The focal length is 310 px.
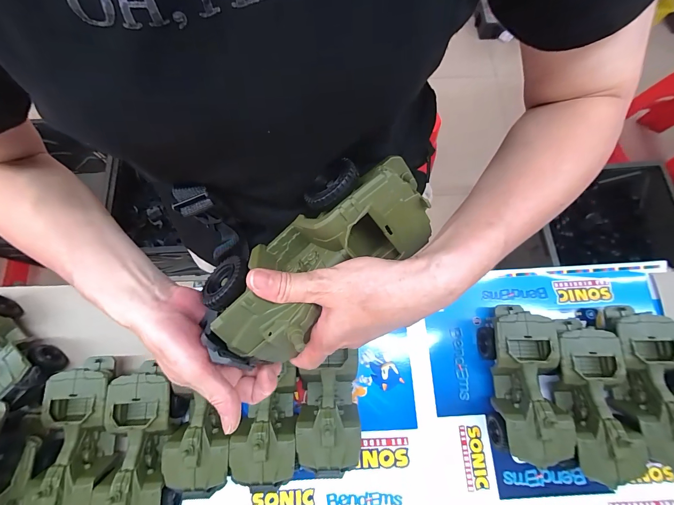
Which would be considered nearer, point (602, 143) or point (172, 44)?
point (172, 44)

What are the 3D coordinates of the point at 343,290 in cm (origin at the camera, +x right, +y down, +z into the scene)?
(0.4, 2.4, 20.0)

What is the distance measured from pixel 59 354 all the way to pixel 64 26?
19.85 inches

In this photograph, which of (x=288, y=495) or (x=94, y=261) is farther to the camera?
(x=288, y=495)

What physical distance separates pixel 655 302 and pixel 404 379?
0.407m

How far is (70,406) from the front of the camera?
40.9 centimetres

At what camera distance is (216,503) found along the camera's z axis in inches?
16.37

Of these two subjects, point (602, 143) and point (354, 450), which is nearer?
point (602, 143)

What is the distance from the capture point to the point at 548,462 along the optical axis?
1.223 feet

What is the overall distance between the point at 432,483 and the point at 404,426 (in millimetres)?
75

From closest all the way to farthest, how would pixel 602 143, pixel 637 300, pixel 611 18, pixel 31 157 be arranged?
pixel 611 18 → pixel 602 143 → pixel 31 157 → pixel 637 300

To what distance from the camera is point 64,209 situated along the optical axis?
263 mm

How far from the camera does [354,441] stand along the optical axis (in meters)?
0.377

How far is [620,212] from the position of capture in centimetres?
105.0

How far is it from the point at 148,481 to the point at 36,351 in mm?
243

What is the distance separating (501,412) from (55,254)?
1.640ft

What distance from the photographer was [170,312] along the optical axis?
0.792ft

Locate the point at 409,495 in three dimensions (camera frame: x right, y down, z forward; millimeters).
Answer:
(96, 321, 414)

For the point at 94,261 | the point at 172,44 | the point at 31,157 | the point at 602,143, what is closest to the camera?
the point at 172,44

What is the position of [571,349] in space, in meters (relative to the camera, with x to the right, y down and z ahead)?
(0.301, 0.125, 0.402)

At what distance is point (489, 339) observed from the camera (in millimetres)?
436

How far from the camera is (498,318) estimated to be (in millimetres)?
418

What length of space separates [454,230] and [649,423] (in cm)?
41.1
